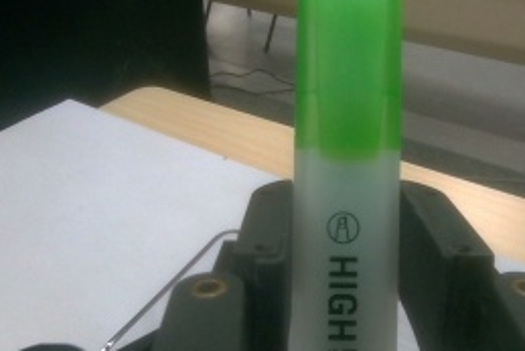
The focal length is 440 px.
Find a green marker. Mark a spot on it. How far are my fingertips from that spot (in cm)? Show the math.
Where the fingertips would meet: pixel (340, 212), depth ≈ 11.2 cm
Green marker: pixel (349, 15), depth ≈ 7.9 cm
Forward = object depth - fingertip depth = 7.9 - 11.2 = -3.3 cm
Right of the fingertips ≈ -0.1 cm
Down from the fingertips ≈ -3.7 cm
Distance = √(forward² + right² + down²) = √((-3.3)² + (-0.1)² + (-3.7)²) = 5.0 cm
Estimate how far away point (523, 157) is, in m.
1.54
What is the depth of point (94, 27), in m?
0.93
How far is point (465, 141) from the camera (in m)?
1.61
